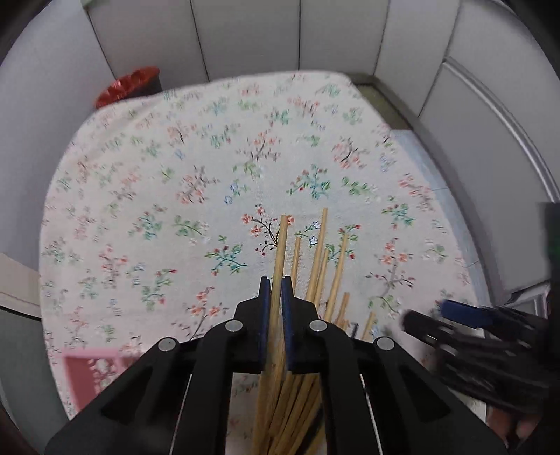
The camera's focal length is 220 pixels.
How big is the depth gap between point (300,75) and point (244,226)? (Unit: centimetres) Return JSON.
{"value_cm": 12.1}
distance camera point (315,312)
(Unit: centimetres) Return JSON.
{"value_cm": 9.2}
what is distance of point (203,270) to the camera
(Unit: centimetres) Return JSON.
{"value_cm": 20.9}
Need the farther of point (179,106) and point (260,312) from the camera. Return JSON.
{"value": "point (179,106)"}
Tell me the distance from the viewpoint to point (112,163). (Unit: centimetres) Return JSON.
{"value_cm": 27.4}
